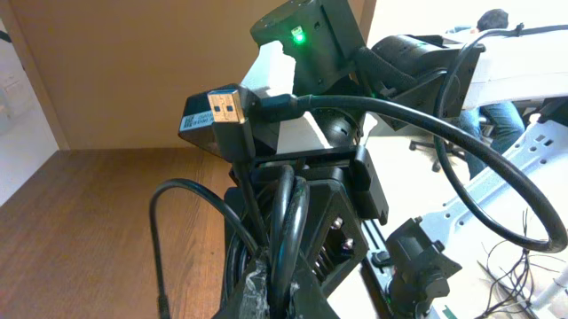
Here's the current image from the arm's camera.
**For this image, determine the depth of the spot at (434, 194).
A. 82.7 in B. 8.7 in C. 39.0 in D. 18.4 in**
A

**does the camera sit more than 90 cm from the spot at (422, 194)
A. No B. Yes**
B

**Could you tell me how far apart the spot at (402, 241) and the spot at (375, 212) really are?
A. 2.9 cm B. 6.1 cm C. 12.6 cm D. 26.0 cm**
D

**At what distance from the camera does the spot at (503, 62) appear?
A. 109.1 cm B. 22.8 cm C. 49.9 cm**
B

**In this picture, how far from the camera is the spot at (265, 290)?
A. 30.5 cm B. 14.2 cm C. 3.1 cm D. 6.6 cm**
D

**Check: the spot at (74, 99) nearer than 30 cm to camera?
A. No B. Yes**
A

